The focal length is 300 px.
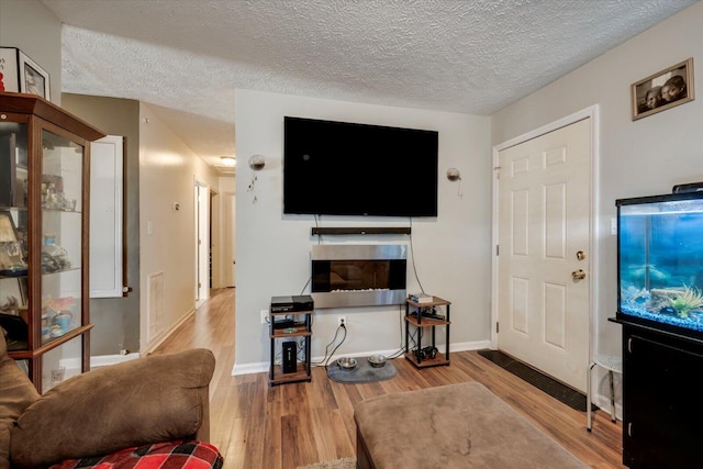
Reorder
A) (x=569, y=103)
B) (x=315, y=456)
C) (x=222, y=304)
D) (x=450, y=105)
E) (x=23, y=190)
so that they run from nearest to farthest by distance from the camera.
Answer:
(x=23, y=190) → (x=315, y=456) → (x=569, y=103) → (x=450, y=105) → (x=222, y=304)

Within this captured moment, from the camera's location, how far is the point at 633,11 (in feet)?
5.46

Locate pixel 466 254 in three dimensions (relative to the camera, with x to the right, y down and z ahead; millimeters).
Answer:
(1218, 210, 3137)

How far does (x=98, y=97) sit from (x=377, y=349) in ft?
11.6

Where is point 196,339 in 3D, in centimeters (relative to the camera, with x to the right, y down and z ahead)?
(-181, 123, 344)

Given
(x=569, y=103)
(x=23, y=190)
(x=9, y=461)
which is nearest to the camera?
(x=9, y=461)

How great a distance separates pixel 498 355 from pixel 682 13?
9.15ft

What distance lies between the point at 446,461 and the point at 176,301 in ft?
12.5

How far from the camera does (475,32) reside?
1.84 m

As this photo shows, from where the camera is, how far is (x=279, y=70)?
90.6 inches

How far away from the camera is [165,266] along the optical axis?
3.47 metres

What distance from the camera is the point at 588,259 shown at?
2.17 m

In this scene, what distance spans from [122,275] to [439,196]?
3.18 meters

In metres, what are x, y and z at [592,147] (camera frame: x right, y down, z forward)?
(1.73, -0.62, 2.12)

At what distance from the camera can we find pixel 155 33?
1869 mm

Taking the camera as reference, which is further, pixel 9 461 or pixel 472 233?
pixel 472 233

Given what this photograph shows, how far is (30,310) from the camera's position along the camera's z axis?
1282 millimetres

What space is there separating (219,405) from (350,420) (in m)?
0.95

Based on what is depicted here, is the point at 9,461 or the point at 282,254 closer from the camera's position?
the point at 9,461

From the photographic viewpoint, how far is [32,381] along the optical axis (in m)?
1.30

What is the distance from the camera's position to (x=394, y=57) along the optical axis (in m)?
2.11

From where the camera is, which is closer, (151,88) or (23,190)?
(23,190)

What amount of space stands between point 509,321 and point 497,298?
0.25 meters
